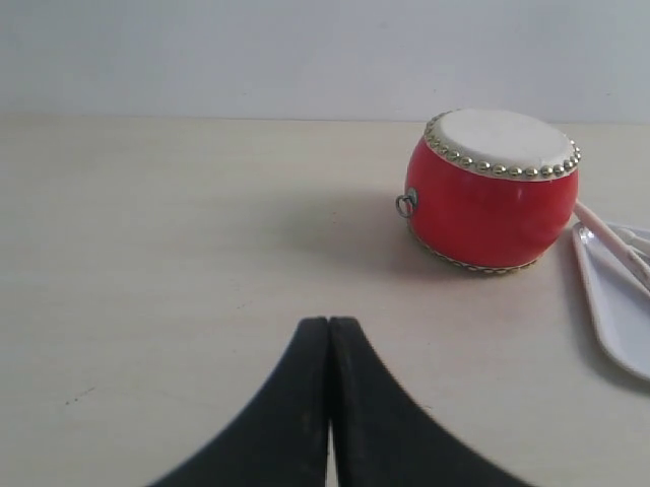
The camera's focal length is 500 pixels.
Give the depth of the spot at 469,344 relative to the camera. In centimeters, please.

Roughly 36.0 centimeters.

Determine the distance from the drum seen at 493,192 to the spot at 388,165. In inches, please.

Roughly 8.6 inches.

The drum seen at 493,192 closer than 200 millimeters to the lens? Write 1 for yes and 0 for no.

0

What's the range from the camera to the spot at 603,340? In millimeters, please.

Roughly 362 millimeters.

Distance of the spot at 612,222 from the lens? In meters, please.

Roughly 0.503 meters.

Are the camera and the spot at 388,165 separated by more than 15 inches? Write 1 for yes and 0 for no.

1

